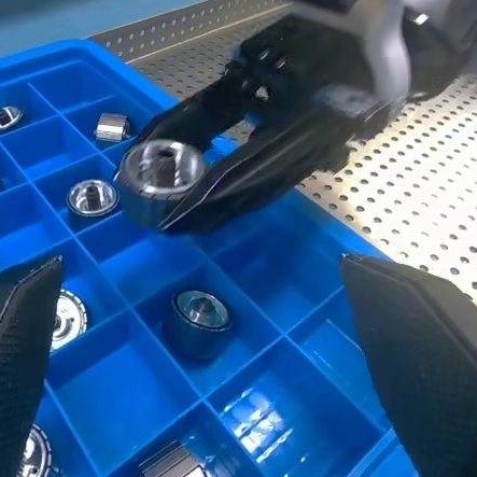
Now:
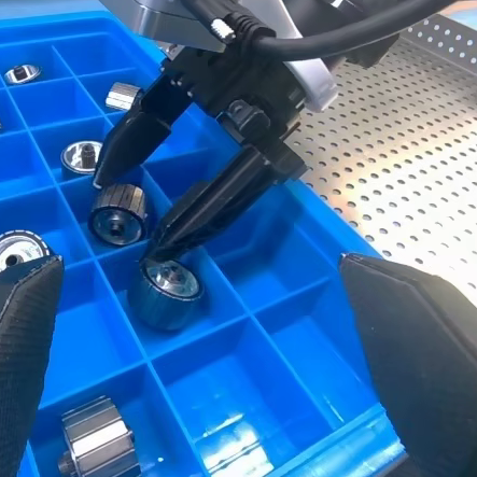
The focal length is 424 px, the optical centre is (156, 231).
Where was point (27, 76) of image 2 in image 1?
[11, 120]
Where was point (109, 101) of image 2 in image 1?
[99, 135]
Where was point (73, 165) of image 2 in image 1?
[79, 207]
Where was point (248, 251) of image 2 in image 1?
[262, 265]
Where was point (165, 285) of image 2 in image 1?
[198, 318]
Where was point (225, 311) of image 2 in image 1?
[260, 336]
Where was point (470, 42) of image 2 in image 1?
hidden
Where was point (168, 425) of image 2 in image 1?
[235, 457]
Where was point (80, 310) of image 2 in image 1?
[121, 355]
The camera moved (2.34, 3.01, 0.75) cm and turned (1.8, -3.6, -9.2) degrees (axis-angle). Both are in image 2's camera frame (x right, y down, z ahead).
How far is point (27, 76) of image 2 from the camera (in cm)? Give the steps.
Match in image 1: (11, 120)
Lens distortion: small
Corrected for the turn = (11, 120) rotated by (-1.8, 3.6, 9.2) degrees = (59, 117)
Disparity in y = 117 - 76 = 41 px
Pixels from centre = 117 - 231 = -114 px
Depth = (focal length · move down - pixels from centre · move ahead) / disparity = (424 · 3.01 - (-114) · 0.75) / 41 = (1276.24 - (-85.5)) / 41 = 1361.74 / 41 = 33.2 cm
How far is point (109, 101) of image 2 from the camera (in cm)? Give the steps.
Match in image 1: (99, 135)
Lens distortion: small
Corrected for the turn = (99, 135) rotated by (-1.8, 3.6, 9.2) degrees = (141, 144)
Disparity in y = 144 - 101 = 43 px
Pixels from centre = 144 - 231 = -87 px
Depth = (focal length · move down - pixels from centre · move ahead) / disparity = (424 · 3.01 - (-87) · 0.75) / 43 = (1276.24 - (-65.25)) / 43 = 1341.49 / 43 = 31.2 cm
